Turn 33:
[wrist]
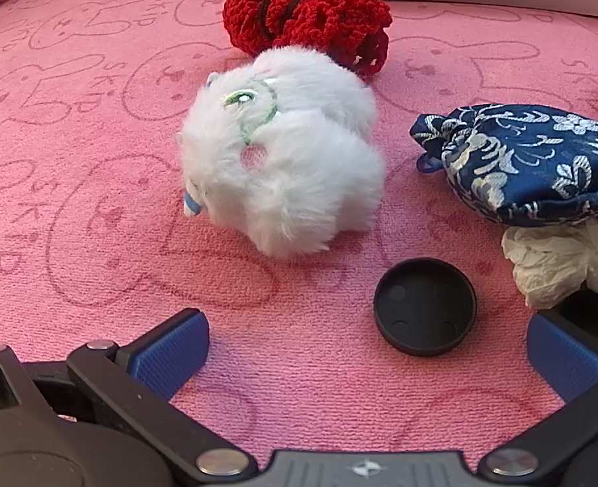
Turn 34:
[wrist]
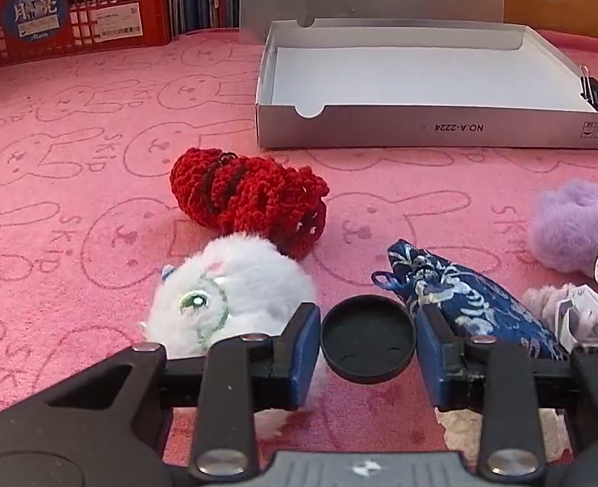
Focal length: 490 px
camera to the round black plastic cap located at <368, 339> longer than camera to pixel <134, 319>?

No.

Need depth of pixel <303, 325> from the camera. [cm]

Looks like 13 cm.

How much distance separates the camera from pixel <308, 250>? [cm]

Somewhere near 27 cm.

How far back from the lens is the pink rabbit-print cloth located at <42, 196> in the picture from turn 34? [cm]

Somewhere near 32 cm.

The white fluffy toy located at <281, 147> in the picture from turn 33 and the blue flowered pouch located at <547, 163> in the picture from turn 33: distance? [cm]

My estimate is 8 cm.

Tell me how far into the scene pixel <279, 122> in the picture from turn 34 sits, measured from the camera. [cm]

Approximately 34 cm.

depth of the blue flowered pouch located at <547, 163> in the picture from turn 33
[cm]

Looks like 12 cm.

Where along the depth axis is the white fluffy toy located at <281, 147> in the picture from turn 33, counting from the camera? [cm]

About 16 cm.

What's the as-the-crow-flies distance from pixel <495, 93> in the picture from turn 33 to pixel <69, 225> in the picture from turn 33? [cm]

Best guess: 21 cm.

